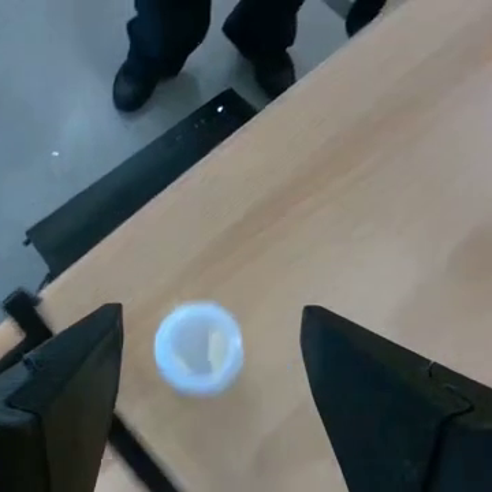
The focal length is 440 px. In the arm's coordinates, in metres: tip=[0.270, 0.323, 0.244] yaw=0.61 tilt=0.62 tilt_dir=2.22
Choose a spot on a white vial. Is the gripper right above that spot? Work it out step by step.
White vial: pixel (197, 343)
Where the gripper would land: (208, 349)
Offset right in the image ≈ -0.005 m
Offset up in the image ≈ 0.003 m
Image right, in the arm's axes = (cos(yaw), sin(yaw)) = (cos(0.61), sin(0.61)) = (0.820, 0.573)
Image up, in the arm's axes = (-sin(yaw), cos(yaw)) = (-0.573, 0.820)
Move = offset right · image right + offset up · image up = -0.005 · (0.820, 0.573) + 0.003 · (-0.573, 0.820) = (-0.006, 0.000) m
Target = tip + move = (0.270, 0.323) + (-0.006, 0.000) = (0.264, 0.323) m
Distance to move = √((-0.006)² + 0.000²) = 0.006 m
Lined up (within 0.02 m)? 0.006 < 0.02, so yes
